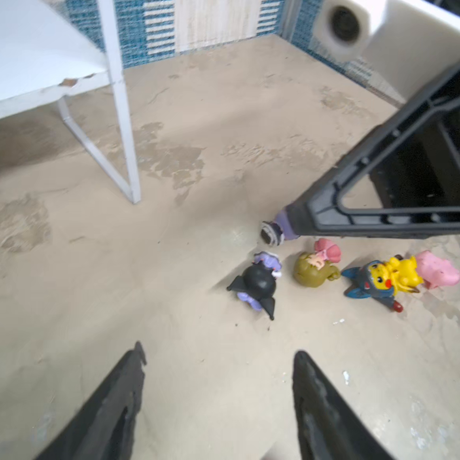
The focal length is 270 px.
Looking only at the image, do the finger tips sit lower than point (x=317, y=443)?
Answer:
No
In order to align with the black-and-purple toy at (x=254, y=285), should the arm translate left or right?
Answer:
Right
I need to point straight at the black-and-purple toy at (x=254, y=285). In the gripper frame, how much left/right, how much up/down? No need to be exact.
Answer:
Right: 2 in / down: 4 in
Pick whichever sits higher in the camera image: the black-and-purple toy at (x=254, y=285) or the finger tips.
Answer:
The black-and-purple toy at (x=254, y=285)
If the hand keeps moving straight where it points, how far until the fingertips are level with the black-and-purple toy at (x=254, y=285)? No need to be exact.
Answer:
6 in
